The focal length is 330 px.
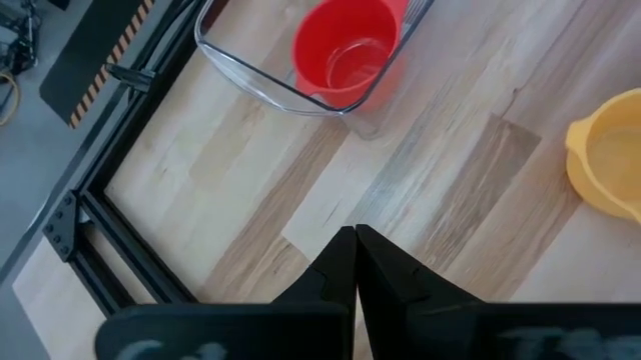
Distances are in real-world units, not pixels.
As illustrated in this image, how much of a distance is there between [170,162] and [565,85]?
14.82 inches

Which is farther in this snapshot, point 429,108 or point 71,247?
point 71,247

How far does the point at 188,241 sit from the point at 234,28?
24.2 centimetres

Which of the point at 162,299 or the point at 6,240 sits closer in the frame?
the point at 162,299

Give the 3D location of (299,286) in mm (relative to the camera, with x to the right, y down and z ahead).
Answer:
(-5, 21, 65)

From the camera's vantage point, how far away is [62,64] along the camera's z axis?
2.029 meters

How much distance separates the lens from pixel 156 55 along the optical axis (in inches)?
14.66

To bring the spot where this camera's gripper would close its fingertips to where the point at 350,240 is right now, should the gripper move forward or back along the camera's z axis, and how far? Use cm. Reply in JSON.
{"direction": "back", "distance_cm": 1.9}

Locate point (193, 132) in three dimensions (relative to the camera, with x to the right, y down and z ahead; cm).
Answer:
(-14.4, -5.6, 35.9)

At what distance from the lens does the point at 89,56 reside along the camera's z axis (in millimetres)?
1948

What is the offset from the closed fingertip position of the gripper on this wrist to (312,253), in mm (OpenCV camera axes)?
(-20, 43, 176)

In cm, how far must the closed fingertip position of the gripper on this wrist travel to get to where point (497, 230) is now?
17.6

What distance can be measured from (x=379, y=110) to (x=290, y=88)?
109 millimetres

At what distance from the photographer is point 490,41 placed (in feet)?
0.872

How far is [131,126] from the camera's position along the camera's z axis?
1.239ft

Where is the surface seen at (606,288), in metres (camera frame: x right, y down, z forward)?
(0.185, 0.069, 0.211)

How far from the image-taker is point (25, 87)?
7.032 ft

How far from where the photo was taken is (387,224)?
267mm

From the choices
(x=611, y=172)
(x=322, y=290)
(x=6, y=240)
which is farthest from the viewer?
(x=6, y=240)

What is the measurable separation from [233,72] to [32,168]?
2449mm

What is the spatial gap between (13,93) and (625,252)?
3.090 m

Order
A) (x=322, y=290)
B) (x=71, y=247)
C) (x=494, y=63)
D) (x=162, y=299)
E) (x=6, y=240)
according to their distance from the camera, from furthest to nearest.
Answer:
(x=6, y=240) → (x=71, y=247) → (x=162, y=299) → (x=494, y=63) → (x=322, y=290)

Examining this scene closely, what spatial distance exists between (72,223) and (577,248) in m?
0.483

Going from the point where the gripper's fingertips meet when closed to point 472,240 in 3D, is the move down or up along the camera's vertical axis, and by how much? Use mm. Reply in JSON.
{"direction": "down", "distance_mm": 24}

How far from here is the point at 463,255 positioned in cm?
24.3

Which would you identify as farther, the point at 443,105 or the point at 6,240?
the point at 6,240

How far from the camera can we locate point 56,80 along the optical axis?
6.639 ft
